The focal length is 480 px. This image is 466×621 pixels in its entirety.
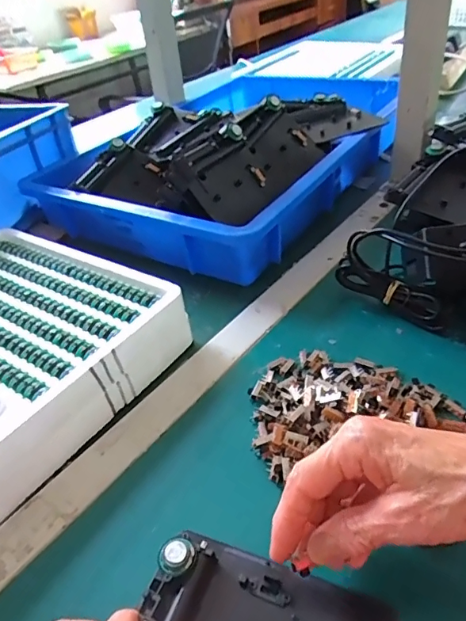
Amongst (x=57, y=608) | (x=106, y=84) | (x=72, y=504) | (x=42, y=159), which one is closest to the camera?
(x=57, y=608)

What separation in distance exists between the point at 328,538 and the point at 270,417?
0.394ft

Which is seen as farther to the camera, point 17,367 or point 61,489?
point 17,367

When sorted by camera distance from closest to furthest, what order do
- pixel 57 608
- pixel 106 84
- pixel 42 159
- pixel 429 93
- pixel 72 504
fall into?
pixel 57 608, pixel 72 504, pixel 429 93, pixel 42 159, pixel 106 84

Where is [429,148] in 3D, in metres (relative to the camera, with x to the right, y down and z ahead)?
(0.226, -0.187, 0.556)

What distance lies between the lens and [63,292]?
46.3cm

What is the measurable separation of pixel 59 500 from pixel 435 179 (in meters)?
0.470

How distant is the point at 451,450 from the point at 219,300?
32.3 cm

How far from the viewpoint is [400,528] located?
0.222 meters

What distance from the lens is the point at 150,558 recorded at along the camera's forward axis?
31.4 centimetres

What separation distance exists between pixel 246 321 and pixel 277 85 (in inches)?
26.21

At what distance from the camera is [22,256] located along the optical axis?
1.745 feet

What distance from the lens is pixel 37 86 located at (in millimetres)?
2073

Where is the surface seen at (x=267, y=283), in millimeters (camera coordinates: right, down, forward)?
(38, -30, 535)

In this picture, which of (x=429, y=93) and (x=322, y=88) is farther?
(x=322, y=88)

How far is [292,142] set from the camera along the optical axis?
2.045 ft

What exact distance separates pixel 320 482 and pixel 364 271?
255 mm

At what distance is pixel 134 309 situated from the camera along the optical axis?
1.405 feet

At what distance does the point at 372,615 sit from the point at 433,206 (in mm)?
387

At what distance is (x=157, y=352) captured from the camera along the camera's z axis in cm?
42.0

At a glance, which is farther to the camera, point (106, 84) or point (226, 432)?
point (106, 84)

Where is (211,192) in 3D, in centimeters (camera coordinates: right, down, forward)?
(-2.3, -12.4, 51.0)

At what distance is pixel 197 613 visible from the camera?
261 millimetres
